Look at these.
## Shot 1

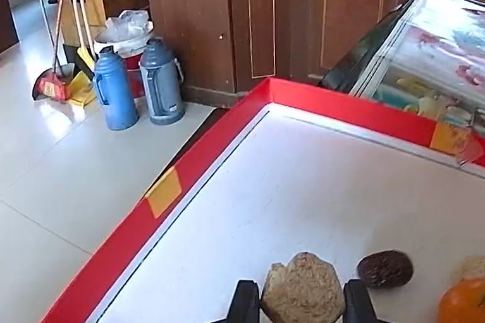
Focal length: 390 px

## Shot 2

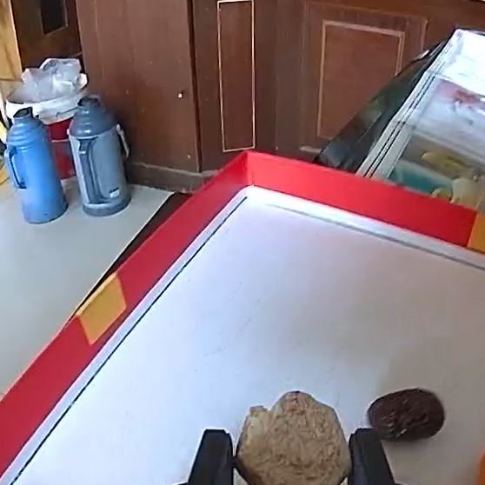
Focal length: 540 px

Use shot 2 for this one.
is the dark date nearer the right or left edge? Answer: right
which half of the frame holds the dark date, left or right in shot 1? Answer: right
